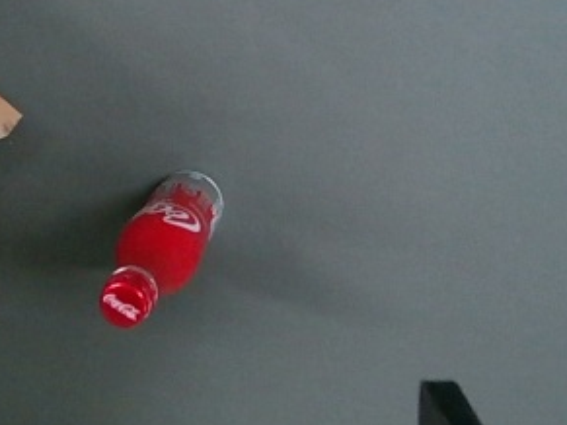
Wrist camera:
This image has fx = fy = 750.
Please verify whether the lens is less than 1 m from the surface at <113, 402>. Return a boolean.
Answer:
True
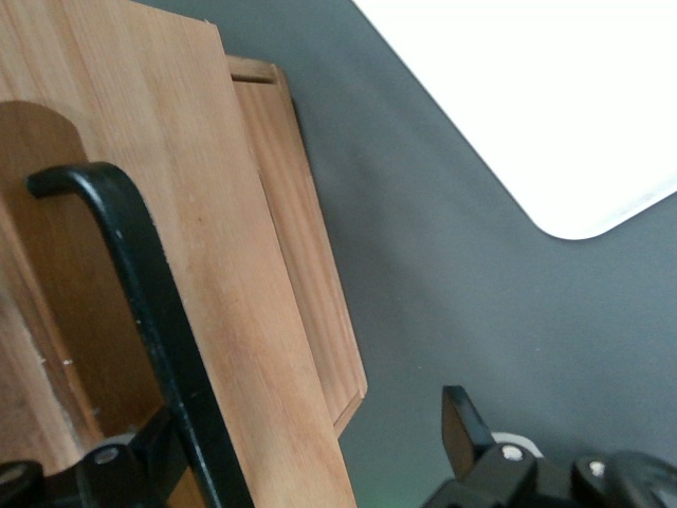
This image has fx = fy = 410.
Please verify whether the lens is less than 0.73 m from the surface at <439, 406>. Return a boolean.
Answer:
True
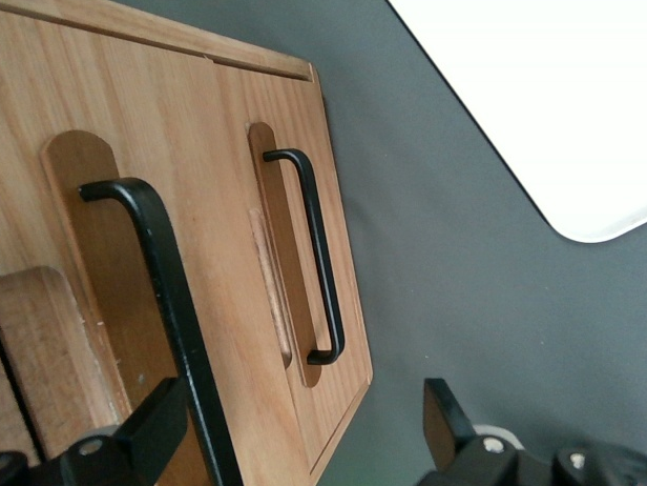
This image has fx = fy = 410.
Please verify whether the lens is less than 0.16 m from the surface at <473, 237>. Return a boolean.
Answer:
False
